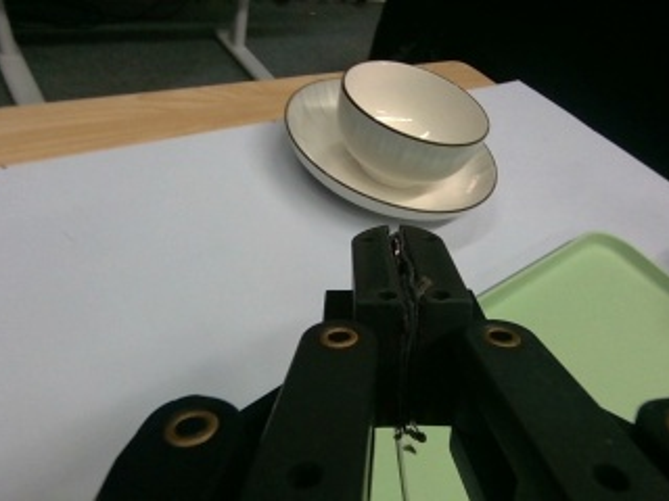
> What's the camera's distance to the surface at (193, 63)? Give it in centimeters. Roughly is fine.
164 cm
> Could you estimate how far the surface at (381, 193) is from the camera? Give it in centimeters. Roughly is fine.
35 cm
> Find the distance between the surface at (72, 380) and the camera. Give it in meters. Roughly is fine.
0.21 m
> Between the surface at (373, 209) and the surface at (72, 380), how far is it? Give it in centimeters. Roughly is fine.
21 cm
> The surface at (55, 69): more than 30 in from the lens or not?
yes
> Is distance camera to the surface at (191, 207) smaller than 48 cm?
yes
